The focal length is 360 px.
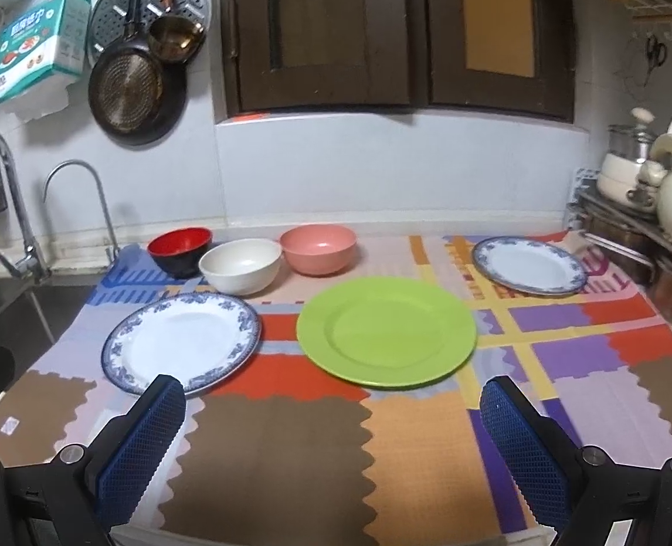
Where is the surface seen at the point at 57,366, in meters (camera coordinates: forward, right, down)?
(0.384, -0.390, 0.133)

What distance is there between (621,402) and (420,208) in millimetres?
502

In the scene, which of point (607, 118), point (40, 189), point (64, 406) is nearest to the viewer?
point (64, 406)

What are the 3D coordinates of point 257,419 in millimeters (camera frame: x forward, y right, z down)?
(332, -78, 146)

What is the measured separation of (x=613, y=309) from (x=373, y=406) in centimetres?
42.7

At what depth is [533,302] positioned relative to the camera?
0.489m

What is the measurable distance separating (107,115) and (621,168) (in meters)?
0.962

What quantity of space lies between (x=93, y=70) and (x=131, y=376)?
1.934ft

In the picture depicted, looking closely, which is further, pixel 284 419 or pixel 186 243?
pixel 186 243

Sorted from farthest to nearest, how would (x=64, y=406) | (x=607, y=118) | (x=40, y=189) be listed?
(x=40, y=189), (x=607, y=118), (x=64, y=406)

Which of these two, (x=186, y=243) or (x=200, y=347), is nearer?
(x=200, y=347)

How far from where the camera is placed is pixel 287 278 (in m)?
0.584

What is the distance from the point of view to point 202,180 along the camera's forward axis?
2.163 ft

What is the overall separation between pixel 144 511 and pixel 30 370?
32.2 centimetres

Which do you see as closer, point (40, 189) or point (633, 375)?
point (633, 375)

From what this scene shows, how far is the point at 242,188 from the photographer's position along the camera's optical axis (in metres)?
0.669

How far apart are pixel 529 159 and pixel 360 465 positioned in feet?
2.103

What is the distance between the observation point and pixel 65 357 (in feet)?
1.324

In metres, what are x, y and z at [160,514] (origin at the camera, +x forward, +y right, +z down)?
(0.229, -0.148, 0.204)

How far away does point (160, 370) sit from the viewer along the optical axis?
387 millimetres

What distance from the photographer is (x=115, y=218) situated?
69.4 centimetres

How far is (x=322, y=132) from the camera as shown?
61.8 cm

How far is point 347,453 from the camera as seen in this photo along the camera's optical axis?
0.294 meters
